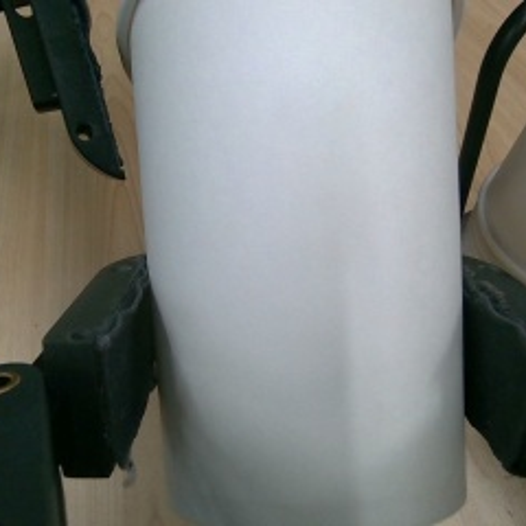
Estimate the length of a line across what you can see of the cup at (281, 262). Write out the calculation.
True span ≈ 5.3 cm
Edge pixels: (151, 264), (460, 260)
Span in pixels = √((460 − 151)² + (264 − 260)²) = 309 px
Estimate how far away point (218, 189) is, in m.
0.072
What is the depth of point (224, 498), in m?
0.077
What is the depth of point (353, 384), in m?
0.072
